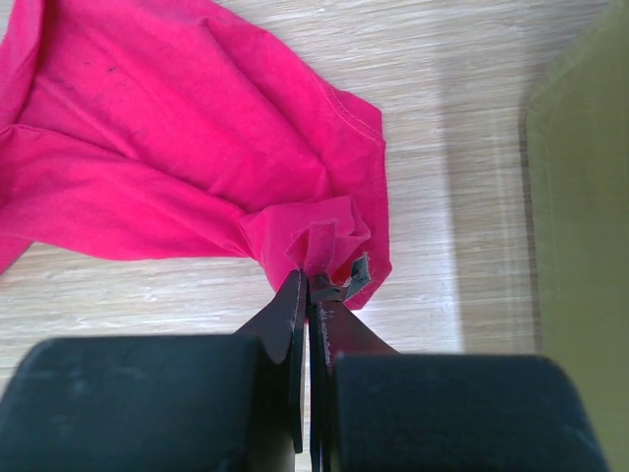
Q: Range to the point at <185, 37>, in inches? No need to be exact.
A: The point at <185, 37> sits about 11 in away.
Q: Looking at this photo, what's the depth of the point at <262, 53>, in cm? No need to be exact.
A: 31 cm, roughly.
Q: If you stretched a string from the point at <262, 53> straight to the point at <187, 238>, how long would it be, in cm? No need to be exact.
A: Approximately 17 cm.
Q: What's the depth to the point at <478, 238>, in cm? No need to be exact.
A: Depth: 31 cm.
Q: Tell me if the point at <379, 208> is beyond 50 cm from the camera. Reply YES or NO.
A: NO
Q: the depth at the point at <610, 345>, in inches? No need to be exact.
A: Roughly 9 in.
